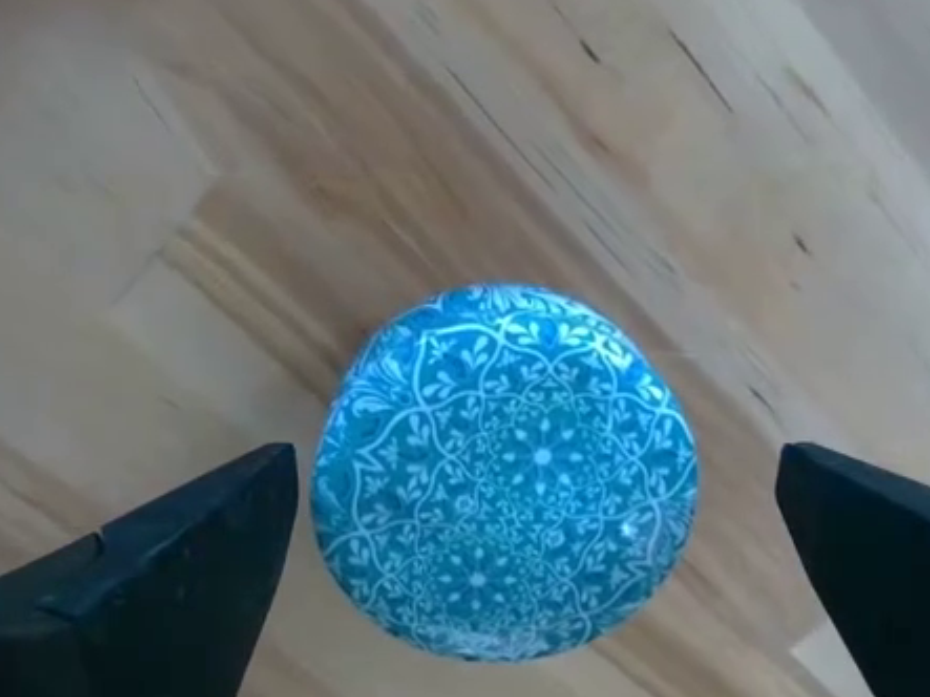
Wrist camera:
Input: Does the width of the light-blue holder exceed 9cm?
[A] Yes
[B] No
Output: B
